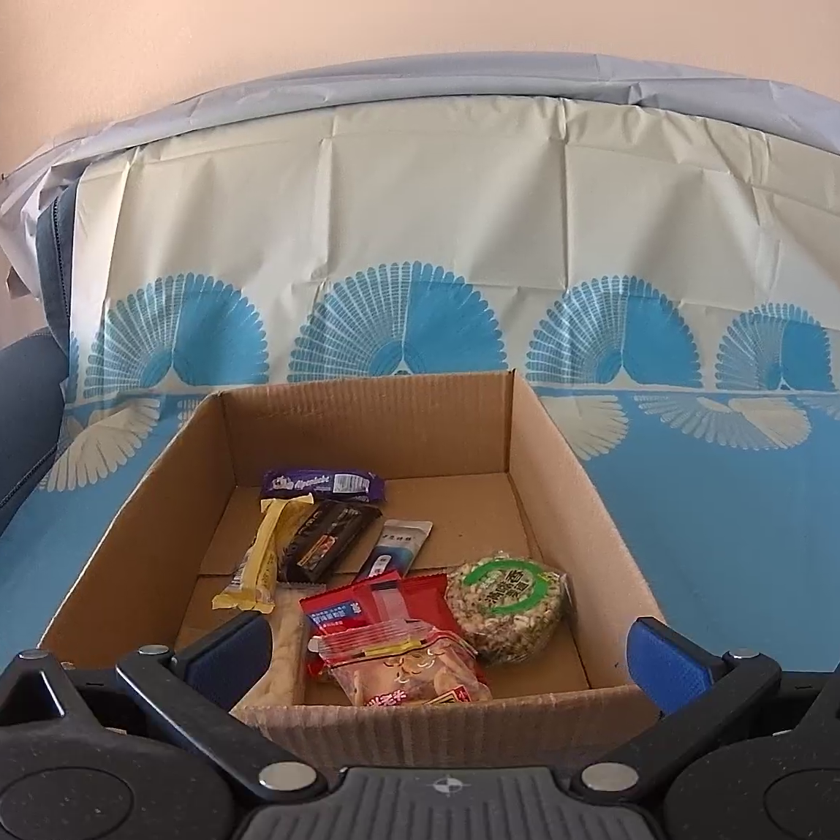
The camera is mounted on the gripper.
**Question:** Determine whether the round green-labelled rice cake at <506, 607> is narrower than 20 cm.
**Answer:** Yes

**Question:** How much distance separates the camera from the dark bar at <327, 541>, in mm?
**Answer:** 406 mm

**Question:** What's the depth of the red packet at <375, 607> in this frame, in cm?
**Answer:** 30.5 cm

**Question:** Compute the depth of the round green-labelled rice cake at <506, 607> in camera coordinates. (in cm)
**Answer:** 32.4 cm

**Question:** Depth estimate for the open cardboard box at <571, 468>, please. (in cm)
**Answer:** 32.6 cm

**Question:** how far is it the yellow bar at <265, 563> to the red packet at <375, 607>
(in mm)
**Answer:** 83 mm

